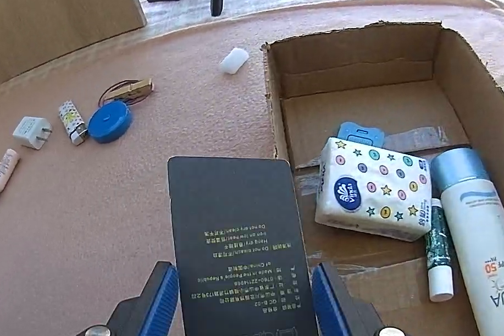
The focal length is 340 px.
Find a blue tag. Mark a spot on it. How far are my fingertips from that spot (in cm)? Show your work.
Where the fingertips would meet: pixel (246, 275), depth ≈ 12.9 cm
Blue tag: pixel (360, 133), depth ≈ 25.5 cm
Ahead = object depth - fingertip depth = 25.5 - 12.9 = 12.6 cm
Right of the fingertips ≈ 9.1 cm
Down from the fingertips ≈ -7.5 cm
Straight-line distance = sqrt(ahead^2 + right^2 + down^2) = sqrt(12.6^2 + 9.1^2 + (-7.5)^2) = 17.3 cm
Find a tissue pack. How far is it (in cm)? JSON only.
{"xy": [374, 188], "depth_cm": 19.7}
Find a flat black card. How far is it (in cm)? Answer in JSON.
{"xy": [242, 273], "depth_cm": 12.1}
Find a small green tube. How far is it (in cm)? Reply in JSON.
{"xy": [439, 251], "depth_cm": 18.3}
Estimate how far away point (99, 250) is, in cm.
26.8
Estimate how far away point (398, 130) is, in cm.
25.6
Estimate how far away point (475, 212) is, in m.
0.178
